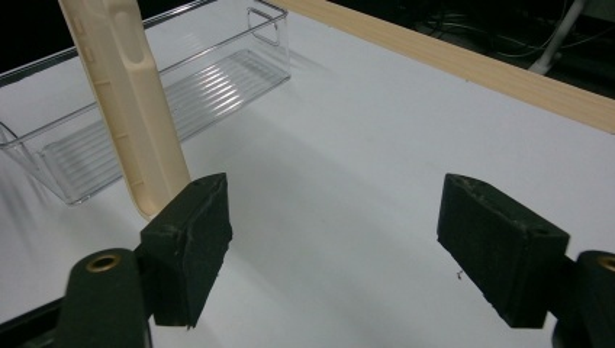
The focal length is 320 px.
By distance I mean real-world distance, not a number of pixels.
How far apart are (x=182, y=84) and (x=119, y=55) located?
0.854 feet

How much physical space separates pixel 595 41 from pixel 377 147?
173.5 centimetres

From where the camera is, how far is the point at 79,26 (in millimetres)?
163

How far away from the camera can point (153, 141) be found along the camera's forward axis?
0.127m

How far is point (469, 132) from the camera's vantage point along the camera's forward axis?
11.48 inches

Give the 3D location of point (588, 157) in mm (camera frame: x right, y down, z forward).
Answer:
(238, -14, 265)

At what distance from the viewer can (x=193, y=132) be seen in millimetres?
308

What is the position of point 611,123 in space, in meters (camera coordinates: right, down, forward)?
(0.310, -0.050, 0.319)

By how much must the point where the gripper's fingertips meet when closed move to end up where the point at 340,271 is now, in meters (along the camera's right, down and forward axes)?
(0.014, 0.060, 0.101)

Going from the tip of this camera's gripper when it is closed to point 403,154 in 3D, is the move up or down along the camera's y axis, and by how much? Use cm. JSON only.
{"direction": "up", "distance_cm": 2.3}

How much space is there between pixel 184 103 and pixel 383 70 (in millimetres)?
224

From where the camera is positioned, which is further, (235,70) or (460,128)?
(235,70)

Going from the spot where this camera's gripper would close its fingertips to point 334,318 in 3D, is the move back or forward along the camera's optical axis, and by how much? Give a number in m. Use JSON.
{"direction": "forward", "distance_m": 0.083}

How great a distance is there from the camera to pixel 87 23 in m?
0.158

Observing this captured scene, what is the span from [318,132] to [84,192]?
0.210 metres

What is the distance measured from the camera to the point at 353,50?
1.290 feet

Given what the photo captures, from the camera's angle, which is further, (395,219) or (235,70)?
(235,70)

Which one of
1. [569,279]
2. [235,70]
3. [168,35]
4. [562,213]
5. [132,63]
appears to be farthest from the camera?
[168,35]

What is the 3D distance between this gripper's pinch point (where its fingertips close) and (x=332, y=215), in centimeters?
13.3

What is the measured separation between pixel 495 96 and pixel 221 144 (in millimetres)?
280

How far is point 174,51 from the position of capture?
408 mm

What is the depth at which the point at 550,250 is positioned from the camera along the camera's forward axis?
2.56 inches

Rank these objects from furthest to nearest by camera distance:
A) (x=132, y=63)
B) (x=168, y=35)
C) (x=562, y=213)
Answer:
(x=168, y=35), (x=562, y=213), (x=132, y=63)

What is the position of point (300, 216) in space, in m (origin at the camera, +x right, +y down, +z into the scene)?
(-0.004, 0.033, 0.243)

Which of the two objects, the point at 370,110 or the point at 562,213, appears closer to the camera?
the point at 562,213

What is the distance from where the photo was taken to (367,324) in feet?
0.629

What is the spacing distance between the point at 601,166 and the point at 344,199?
214 millimetres
